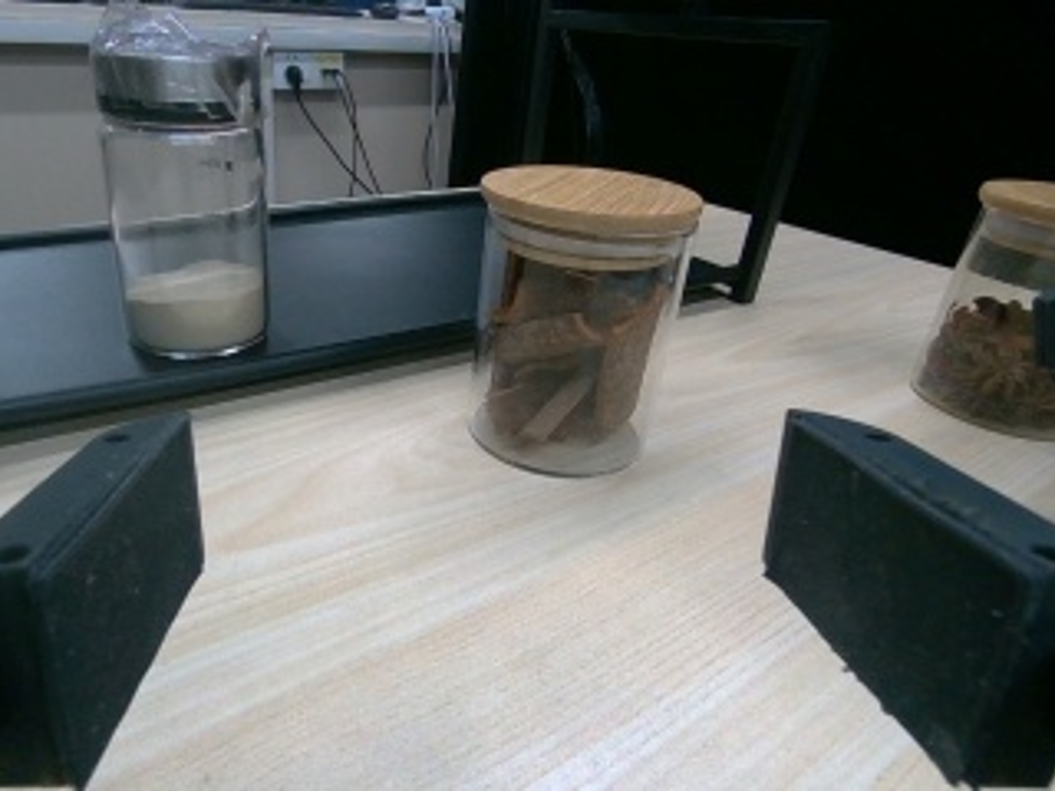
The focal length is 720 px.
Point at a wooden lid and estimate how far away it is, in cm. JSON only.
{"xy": [591, 202], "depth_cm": 20.4}
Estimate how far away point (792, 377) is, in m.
0.315
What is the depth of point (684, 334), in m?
0.352
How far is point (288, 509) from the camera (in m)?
0.213
